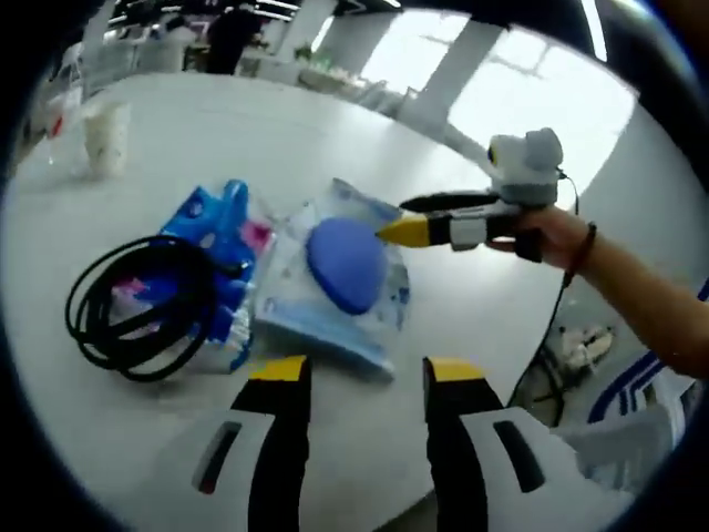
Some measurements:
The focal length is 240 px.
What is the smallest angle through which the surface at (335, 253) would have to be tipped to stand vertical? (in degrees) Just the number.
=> 86
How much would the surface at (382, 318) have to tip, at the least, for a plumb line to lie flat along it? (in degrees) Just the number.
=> 83
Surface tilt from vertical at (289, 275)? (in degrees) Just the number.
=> 67
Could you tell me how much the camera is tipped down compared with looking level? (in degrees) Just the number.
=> 41
